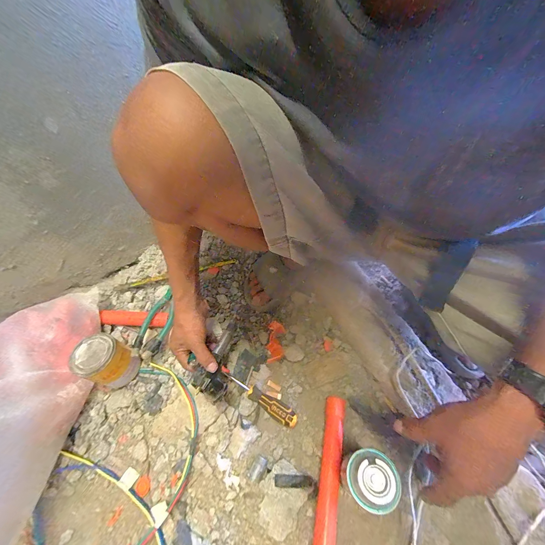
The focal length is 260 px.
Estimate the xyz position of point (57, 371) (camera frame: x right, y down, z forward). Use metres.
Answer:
(-0.415, 0.190, 0.494)

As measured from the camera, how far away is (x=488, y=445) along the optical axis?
0.818ft

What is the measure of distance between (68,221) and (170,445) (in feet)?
1.55

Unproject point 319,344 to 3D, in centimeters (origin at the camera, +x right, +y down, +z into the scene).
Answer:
(10.5, 16.2, 57.6)

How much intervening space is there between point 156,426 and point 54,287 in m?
0.40

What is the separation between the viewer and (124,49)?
34.8cm

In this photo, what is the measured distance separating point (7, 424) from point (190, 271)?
340mm

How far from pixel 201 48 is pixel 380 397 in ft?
1.96

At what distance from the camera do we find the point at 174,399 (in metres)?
0.52

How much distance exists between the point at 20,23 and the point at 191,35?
25.5 centimetres

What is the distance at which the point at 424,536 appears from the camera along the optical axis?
38.9 centimetres

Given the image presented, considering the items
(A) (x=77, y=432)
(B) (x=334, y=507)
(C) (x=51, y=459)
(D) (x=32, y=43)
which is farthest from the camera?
(A) (x=77, y=432)

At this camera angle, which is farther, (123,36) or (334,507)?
(334,507)

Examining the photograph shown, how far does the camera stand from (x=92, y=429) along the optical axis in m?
0.52

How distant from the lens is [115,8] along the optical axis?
32.2cm

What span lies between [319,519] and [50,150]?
71.8 cm

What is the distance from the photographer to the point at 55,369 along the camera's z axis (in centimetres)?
49.4

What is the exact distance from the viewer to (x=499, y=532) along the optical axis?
36.4cm

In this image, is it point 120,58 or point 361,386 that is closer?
point 120,58

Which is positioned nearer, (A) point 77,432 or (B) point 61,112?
(B) point 61,112

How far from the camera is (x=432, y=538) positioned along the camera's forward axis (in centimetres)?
38.5

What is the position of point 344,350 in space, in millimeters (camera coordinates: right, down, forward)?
(157, 169, 559)

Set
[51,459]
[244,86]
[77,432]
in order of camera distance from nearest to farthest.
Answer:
[244,86], [51,459], [77,432]
